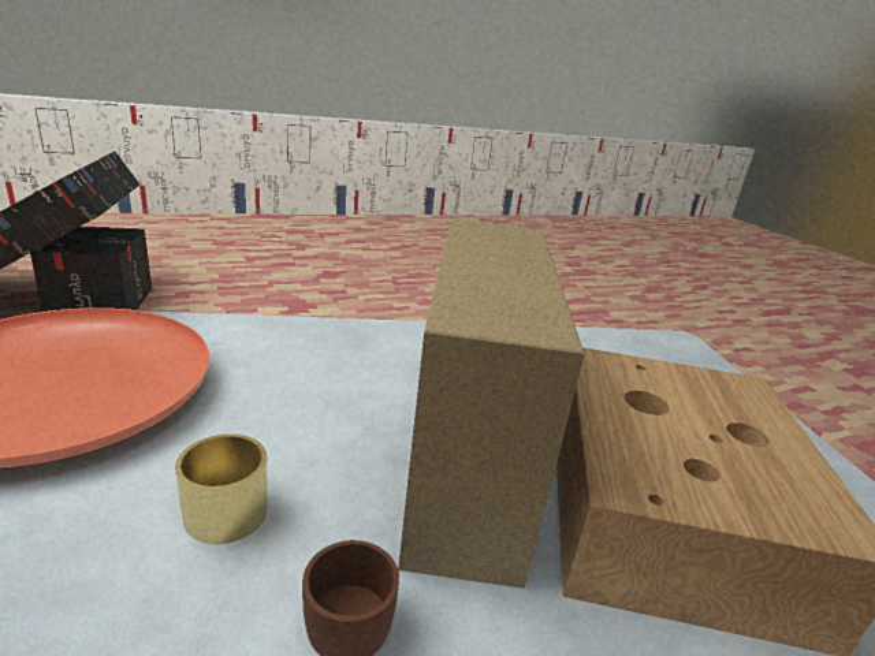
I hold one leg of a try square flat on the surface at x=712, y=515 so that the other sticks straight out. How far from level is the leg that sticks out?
Roughly 90 deg.
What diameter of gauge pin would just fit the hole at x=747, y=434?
Roughly 0.9 in.
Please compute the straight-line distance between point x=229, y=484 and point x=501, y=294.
Roughly 6.5 in.
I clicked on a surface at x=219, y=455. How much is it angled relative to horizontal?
Roughly 90 deg.
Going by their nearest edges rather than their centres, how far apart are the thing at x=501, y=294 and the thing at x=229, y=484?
Roughly 3.0 in.
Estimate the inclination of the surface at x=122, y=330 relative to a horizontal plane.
Roughly 28 deg.
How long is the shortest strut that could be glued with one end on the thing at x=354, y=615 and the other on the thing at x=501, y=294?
Roughly 0.6 in.
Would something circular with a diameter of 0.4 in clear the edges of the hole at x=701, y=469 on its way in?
Yes.
